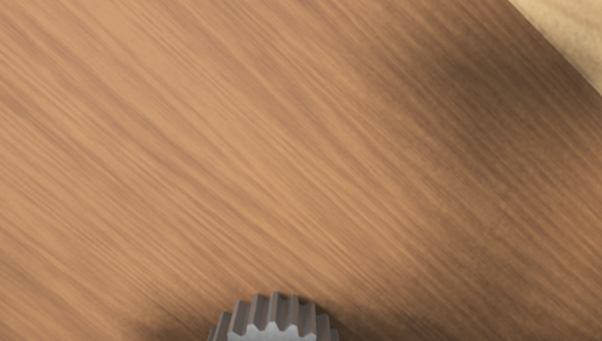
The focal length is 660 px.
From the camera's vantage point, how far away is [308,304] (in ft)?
0.58

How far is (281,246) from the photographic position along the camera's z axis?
176mm

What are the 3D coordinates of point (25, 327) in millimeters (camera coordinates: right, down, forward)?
(-74, 42, 181)

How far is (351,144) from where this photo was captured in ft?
0.56

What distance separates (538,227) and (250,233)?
0.252ft

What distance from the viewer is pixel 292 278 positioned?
0.18m

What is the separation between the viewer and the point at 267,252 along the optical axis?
0.580 ft

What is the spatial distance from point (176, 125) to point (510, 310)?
4.04 inches

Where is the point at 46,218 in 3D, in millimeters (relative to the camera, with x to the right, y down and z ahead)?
(-66, 13, 175)

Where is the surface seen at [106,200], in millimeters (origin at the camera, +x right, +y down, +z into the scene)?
(-50, 8, 174)

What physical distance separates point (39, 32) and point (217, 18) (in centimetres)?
4.3

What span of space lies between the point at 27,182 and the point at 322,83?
8.0 centimetres

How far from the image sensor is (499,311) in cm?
18.0

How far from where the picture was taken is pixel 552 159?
172 millimetres

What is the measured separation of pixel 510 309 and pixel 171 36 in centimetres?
11.5

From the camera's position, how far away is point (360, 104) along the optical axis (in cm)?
16.9

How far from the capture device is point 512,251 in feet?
0.58

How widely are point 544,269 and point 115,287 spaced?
4.55 inches
